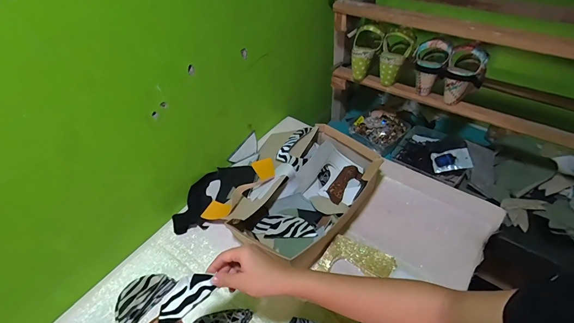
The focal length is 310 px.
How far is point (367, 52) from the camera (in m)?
0.823
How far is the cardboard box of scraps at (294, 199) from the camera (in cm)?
69.9
